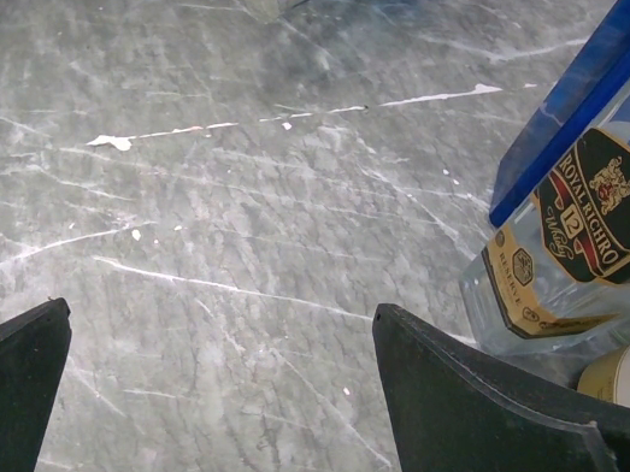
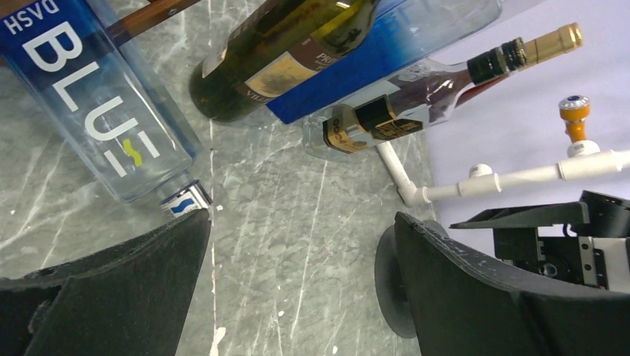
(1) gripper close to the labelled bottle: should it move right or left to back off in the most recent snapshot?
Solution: right
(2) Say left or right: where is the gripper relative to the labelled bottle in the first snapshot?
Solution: left
